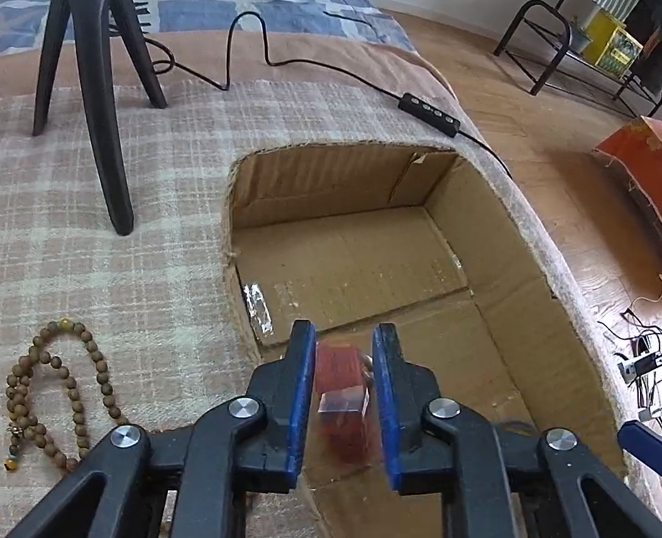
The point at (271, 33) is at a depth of 15.4 in.
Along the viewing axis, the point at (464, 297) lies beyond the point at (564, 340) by 2.2 in.
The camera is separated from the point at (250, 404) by 3.3 in.
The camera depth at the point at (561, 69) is 69.7 in.
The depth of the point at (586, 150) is 51.8 in.
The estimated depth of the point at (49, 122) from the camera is 9.5 in.
